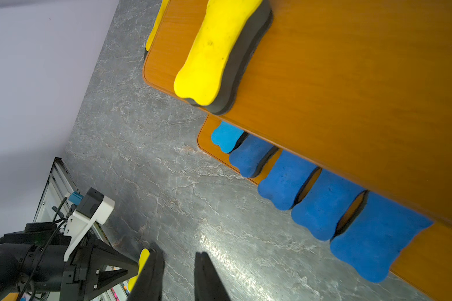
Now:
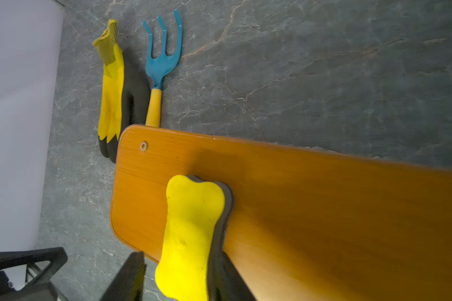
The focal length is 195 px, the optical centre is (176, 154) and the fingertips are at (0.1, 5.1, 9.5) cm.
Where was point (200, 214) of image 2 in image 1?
[236, 11]
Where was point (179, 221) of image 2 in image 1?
[212, 24]
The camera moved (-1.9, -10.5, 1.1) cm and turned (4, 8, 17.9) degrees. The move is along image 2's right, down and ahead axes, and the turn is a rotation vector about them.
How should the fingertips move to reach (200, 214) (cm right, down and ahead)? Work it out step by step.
In image 1: (236, 11)
Lens distortion: small
With the camera's turn undone = (236, 11) rotated by (-4, -8, -17.9) degrees = (164, 26)
Disparity in y = 26 − 214 = -188 px
Pixels from centre = 26 − 154 = -128 px
Depth = (focal length × move down − pixels from centre × move ahead) ÷ disparity = (195 × (-10.5) − (-128) × 1.1) ÷ (-188) = (-2047.5 − (-140.8)) ÷ (-188) = -1906.7 ÷ (-188) = 10.1 cm
Right of the camera ≈ 1.3 cm
Down from the camera ≈ 2.9 cm
Offset = (right, down, depth) − fingertips = (1.3, 2.9, 10.1) − (0.1, 5.1, 9.5) = (1.2, -2.2, 0.6) cm
If I closed now, would that point be between the fingertips? no
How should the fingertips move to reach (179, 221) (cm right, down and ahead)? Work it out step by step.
In image 1: (212, 24)
Lens distortion: small
With the camera's turn undone = (212, 24) rotated by (-4, -8, -17.9) degrees = (146, 42)
Disparity in y = 42 − 221 = -179 px
Pixels from centre = 42 − 154 = -112 px
Depth = (focal length × move down − pixels from centre × move ahead) ÷ disparity = (195 × (-10.5) − (-112) × 1.1) ÷ (-179) = (-2047.5 − (-123.2)) ÷ (-179) = -1924.3 ÷ (-179) = 10.8 cm
Right of the camera ≈ 0.2 cm
Down from the camera ≈ 3.5 cm
Offset = (right, down, depth) − fingertips = (0.2, 3.5, 10.8) − (0.1, 5.1, 9.5) = (0.1, -1.6, 1.3) cm
If I closed now, would that point be between the fingertips? no
